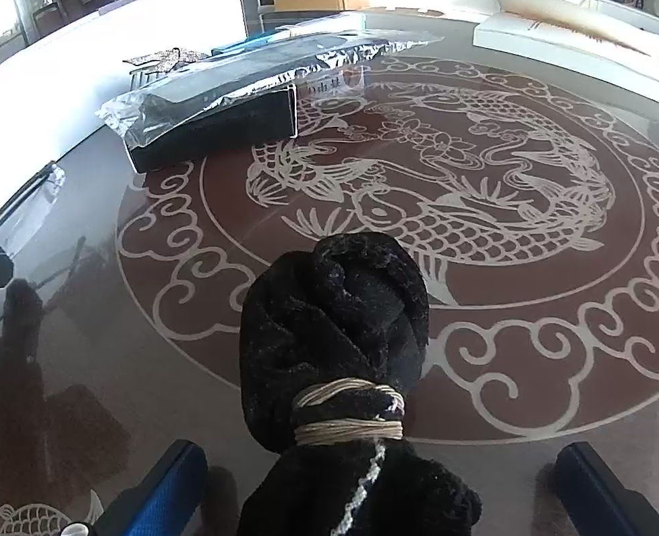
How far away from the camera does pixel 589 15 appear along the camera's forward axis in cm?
32.3

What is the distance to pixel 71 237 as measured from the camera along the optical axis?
210mm

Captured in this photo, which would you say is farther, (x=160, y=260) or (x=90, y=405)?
(x=160, y=260)

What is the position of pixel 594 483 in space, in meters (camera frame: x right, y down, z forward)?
(0.061, 0.048, 0.072)

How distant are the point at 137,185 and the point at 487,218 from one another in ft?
0.654

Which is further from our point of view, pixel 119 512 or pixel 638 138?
pixel 638 138

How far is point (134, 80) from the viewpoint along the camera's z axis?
0.265m

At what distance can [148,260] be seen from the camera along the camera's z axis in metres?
0.182

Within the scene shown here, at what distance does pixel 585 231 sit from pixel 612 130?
0.137 m

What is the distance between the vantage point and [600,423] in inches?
4.07

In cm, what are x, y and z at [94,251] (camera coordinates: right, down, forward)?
(-12.5, -1.3, 19.6)

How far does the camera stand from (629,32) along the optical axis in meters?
0.308

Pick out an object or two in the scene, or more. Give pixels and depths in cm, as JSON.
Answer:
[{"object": "rolled black cloth", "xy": [351, 402], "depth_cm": 8.6}]

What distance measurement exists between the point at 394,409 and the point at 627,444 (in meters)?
0.082

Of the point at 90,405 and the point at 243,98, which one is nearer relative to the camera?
the point at 90,405

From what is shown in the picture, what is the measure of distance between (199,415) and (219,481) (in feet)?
0.079

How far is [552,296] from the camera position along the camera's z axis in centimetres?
14.0

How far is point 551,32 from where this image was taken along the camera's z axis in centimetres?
34.4
